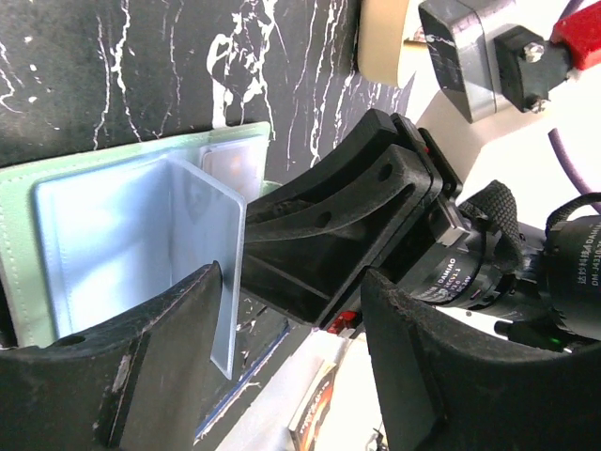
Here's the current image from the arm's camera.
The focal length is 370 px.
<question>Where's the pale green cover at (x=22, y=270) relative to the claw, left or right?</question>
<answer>left</answer>
